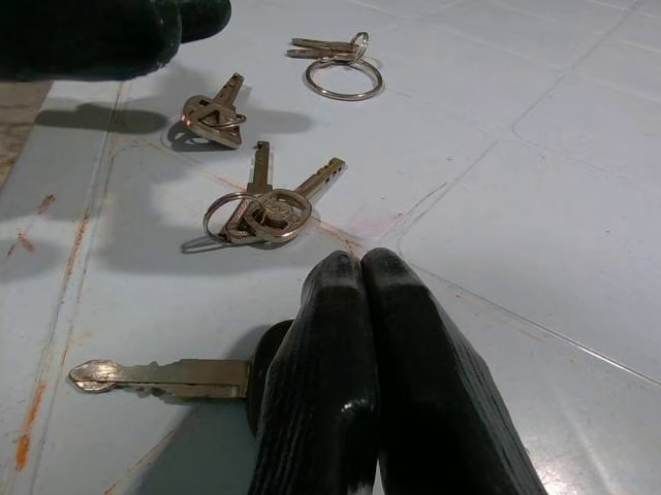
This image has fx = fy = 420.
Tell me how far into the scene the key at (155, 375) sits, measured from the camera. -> Roughly 4 inches.
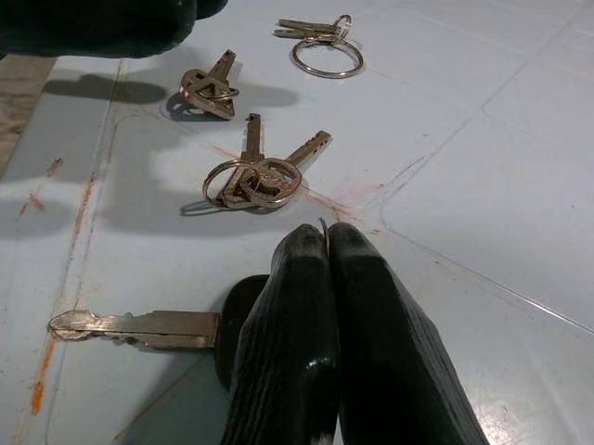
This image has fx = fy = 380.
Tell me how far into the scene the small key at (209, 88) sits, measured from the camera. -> Roughly 7 inches.
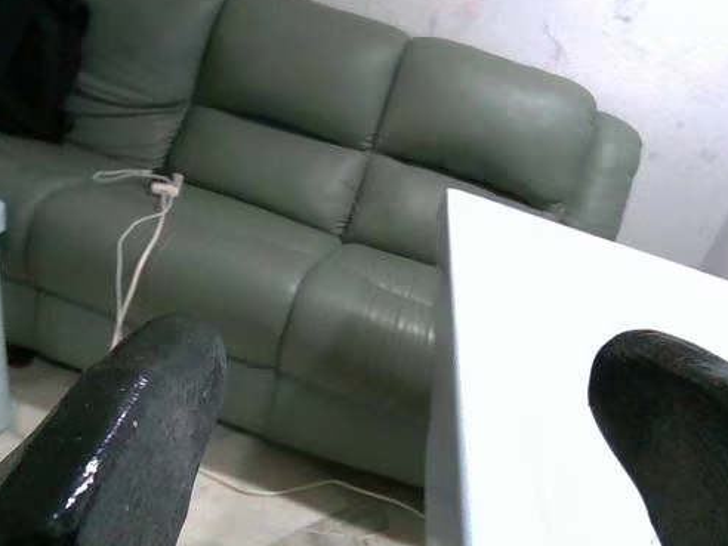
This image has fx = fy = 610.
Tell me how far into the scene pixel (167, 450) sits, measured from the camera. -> Roughly 3 inches.
